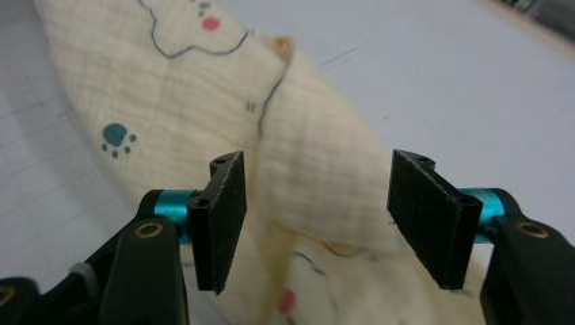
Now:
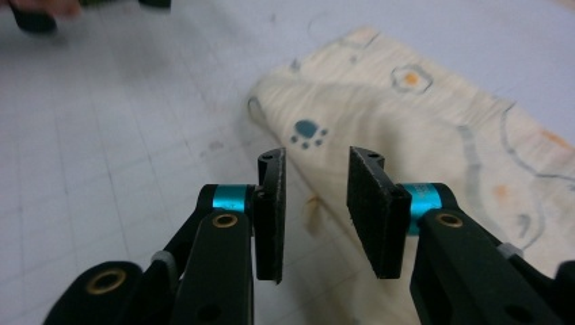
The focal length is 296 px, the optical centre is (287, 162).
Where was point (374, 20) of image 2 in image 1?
out of view
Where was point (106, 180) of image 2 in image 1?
out of view
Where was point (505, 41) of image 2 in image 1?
out of view
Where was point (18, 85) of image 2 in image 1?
out of view
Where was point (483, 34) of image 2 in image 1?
out of view
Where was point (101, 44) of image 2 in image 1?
out of view
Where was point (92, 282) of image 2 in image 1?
on the gripper
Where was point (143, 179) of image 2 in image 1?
out of view
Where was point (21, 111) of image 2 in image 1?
out of view
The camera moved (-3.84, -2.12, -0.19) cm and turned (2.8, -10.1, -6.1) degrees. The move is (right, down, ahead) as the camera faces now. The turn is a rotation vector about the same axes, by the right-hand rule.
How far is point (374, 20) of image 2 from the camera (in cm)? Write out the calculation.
In image 1: out of view, so can't triangulate
Depth: about 25.2 cm
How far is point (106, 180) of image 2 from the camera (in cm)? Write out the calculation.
In image 1: out of view, so can't triangulate
Depth: about 16.9 cm
